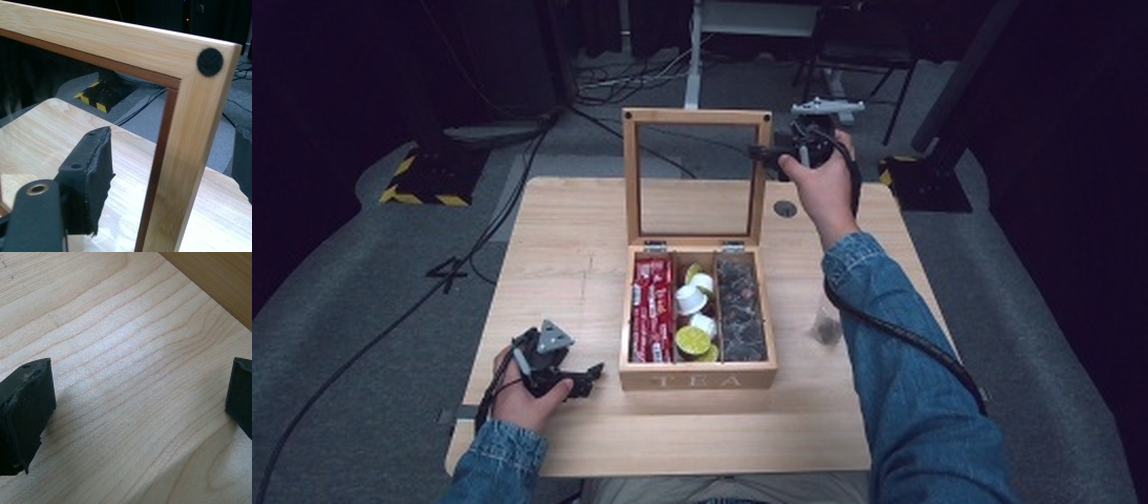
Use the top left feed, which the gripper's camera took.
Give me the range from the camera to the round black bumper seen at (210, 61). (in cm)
~9.3 centimeters

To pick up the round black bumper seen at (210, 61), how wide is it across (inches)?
~0.4 inches

